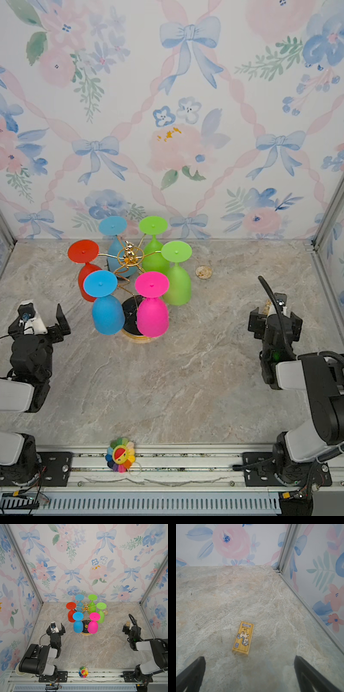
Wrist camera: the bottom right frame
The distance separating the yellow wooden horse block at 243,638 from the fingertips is 8cm.
